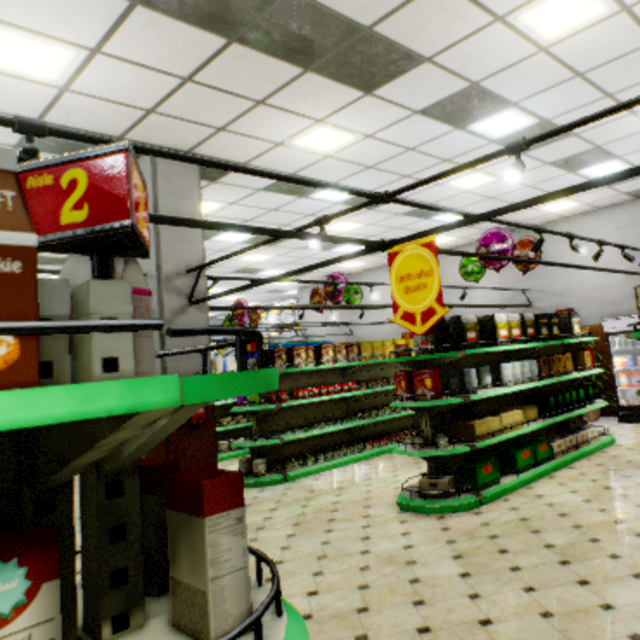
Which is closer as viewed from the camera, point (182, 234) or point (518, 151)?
point (518, 151)

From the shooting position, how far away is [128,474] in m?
1.47

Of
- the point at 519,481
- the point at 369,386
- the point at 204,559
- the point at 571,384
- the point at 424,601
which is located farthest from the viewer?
the point at 369,386

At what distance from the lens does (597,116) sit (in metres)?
3.34

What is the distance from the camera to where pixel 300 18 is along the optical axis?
4845 mm

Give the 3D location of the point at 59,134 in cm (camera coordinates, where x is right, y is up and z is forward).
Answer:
(-142, 104, 322)

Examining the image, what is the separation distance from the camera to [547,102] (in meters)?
6.74

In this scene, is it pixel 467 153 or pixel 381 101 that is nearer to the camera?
pixel 381 101

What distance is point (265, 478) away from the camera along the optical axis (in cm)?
985

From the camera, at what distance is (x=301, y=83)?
19.7ft

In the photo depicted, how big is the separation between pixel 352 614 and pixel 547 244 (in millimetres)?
11700

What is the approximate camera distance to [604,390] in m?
12.4

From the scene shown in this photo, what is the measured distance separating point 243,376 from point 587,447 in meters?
9.12

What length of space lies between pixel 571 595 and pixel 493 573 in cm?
76

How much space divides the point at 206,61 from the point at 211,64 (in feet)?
0.24

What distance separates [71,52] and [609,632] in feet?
21.0

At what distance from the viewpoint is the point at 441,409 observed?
23.3ft

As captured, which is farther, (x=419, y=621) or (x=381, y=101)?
(x=381, y=101)

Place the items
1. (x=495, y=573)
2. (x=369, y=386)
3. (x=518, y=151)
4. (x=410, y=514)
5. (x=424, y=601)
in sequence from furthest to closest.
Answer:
(x=369, y=386)
(x=410, y=514)
(x=495, y=573)
(x=424, y=601)
(x=518, y=151)

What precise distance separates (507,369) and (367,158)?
3813 millimetres

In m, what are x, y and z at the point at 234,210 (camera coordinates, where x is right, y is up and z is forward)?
(-1.55, 2.12, 10.67)

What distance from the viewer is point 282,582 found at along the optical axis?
534 centimetres

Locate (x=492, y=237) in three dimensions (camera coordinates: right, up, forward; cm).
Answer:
(290, 138, 886)
